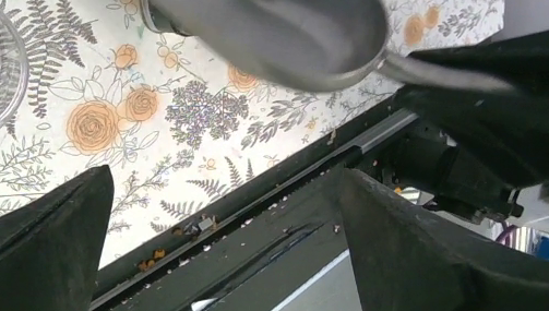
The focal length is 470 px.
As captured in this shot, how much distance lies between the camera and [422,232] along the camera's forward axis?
95 millimetres

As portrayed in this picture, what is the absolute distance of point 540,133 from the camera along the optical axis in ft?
0.71

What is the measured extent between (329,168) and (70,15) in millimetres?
326

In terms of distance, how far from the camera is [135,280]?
415mm

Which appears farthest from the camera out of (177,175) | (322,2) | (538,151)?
(177,175)

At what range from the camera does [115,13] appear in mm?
324

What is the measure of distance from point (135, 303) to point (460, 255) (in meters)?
0.37

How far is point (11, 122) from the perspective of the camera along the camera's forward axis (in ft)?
0.97

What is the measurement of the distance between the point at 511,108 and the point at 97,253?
0.612 ft

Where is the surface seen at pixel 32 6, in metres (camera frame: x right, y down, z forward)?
(-0.158, -0.097, 0.285)

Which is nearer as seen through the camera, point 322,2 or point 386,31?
point 386,31

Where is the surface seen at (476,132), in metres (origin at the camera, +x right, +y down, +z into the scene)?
(0.100, -0.012, 0.243)

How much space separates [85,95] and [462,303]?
0.31 meters

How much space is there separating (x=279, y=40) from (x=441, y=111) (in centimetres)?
9.2

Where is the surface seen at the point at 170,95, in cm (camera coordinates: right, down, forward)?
(-8.5, -4.9, 37.4)

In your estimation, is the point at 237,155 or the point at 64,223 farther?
the point at 237,155

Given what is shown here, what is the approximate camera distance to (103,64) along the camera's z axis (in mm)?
329

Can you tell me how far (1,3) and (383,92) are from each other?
0.42 meters

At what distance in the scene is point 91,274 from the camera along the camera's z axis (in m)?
0.12

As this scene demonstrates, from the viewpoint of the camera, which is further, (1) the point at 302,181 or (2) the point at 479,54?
(1) the point at 302,181

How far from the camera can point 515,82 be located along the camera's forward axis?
238 millimetres

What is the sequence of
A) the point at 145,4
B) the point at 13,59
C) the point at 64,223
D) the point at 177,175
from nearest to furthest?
the point at 64,223
the point at 13,59
the point at 145,4
the point at 177,175

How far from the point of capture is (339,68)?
0.24 m
